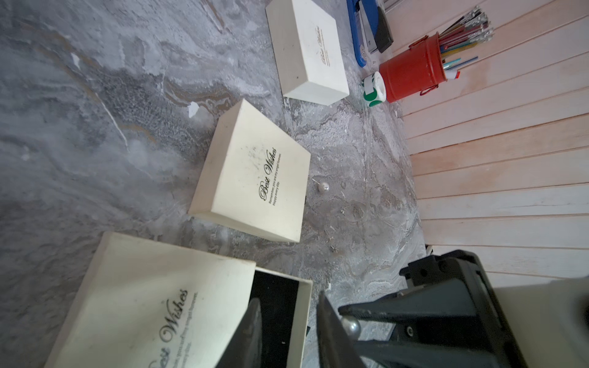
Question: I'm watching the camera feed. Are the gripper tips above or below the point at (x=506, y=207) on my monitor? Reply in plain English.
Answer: In the 2D image, the gripper tips are below the point at (x=506, y=207).

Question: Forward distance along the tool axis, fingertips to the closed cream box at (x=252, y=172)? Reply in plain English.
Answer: Close to 6.9 centimetres.

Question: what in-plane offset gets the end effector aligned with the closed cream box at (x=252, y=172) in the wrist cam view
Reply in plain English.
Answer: Move the gripper 2.5 centimetres to the left and 3.3 centimetres up.

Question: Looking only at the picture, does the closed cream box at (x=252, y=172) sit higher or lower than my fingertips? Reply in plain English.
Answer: In the picture, the closed cream box at (x=252, y=172) appears higher than the fingertips.

